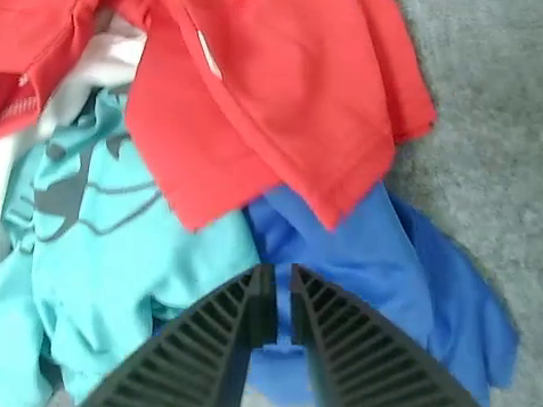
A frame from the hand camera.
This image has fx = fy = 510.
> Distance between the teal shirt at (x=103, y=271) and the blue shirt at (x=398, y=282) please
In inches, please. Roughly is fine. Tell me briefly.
Going straight from the teal shirt at (x=103, y=271) to the blue shirt at (x=398, y=282) covers 5 in.
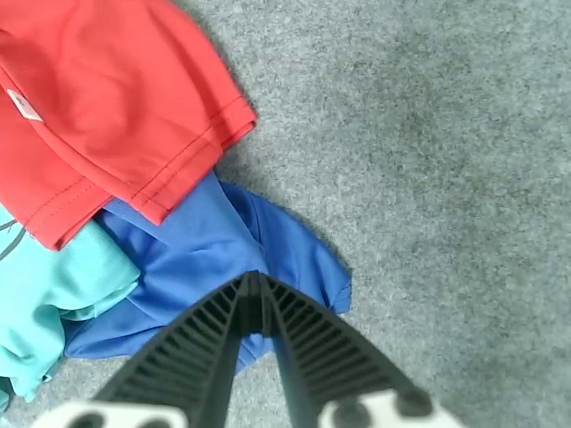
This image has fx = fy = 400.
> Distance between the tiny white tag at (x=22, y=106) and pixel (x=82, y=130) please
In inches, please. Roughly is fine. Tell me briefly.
Going straight from the tiny white tag at (x=22, y=106) to pixel (x=82, y=130) covers 1 in.
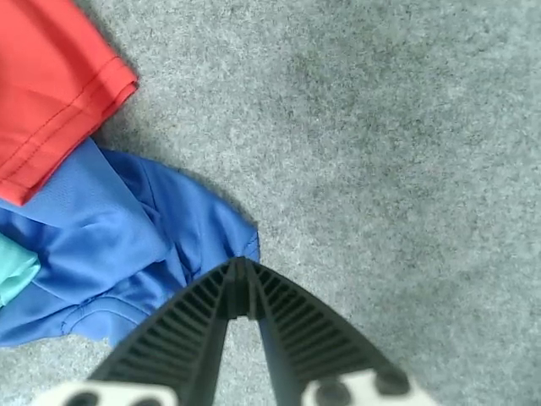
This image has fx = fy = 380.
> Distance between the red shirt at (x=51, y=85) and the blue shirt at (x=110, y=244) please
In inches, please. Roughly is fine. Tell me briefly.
Going straight from the red shirt at (x=51, y=85) to the blue shirt at (x=110, y=244) covers 4 in.
